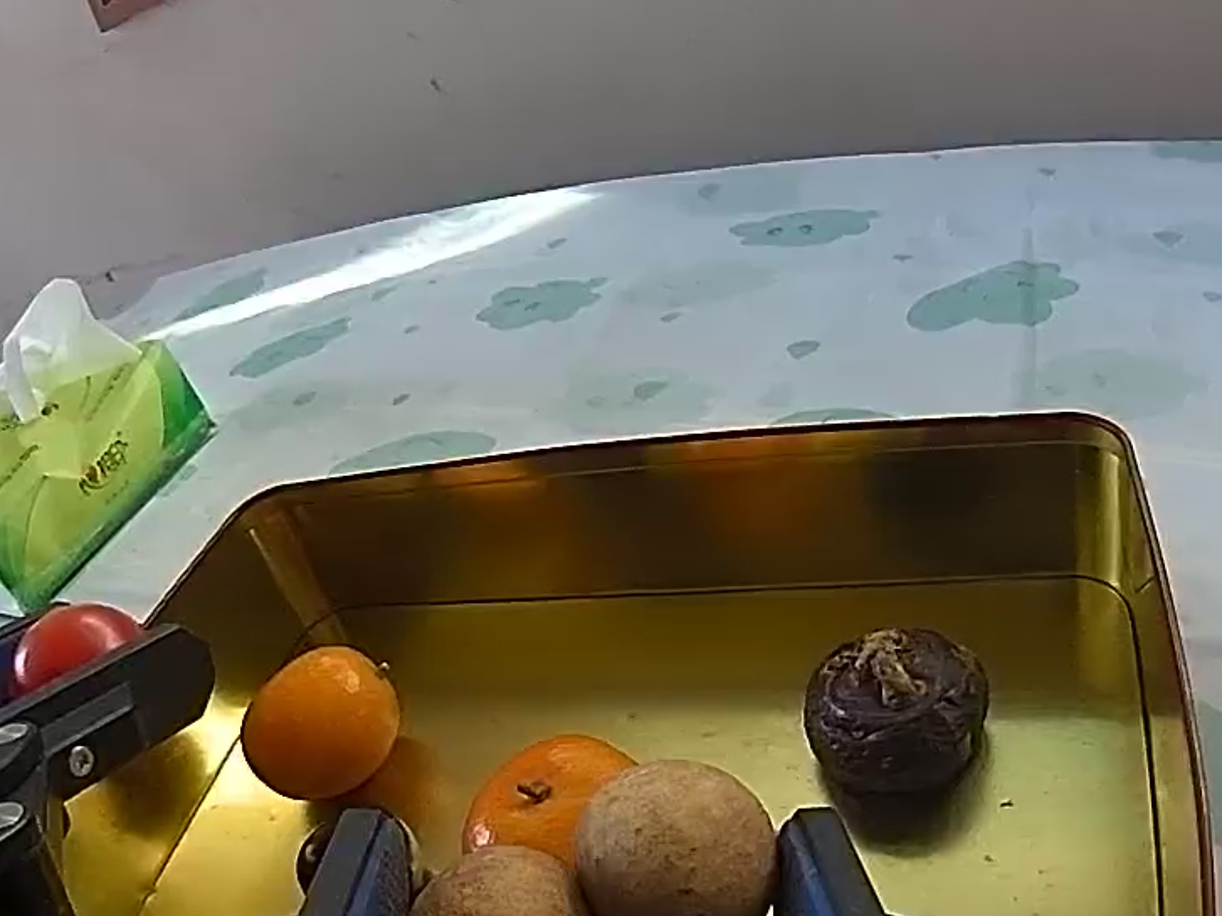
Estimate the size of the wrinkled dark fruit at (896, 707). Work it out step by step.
Real size: about 3.3 cm
Opposite edges: (896, 629), (896, 794)
Apparent size = 794 - 629 = 165 px
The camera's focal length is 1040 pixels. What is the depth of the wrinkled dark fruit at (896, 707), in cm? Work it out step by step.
Depth = focal length * real size / apparent size = 1040 * 3.3 / 165 = 20.8 cm
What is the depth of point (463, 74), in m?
0.681
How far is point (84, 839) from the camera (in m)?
0.227
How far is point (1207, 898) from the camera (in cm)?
11.6
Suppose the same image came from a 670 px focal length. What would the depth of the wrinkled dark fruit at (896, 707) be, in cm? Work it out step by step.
Depth = focal length * real size / apparent size = 670 * 3.3 / 165 = 13.4 cm
